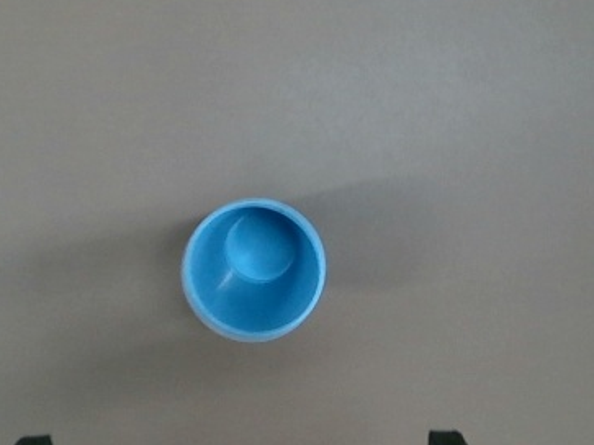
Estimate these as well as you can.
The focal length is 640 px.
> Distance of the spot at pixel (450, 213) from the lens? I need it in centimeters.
46.7 centimeters.
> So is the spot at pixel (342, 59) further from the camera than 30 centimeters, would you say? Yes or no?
Yes.
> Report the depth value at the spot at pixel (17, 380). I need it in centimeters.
47.5 centimeters.
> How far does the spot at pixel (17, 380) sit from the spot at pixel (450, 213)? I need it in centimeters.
34.9 centimeters.
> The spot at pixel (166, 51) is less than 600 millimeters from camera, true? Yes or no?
Yes.
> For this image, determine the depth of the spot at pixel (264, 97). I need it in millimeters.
456 millimeters.
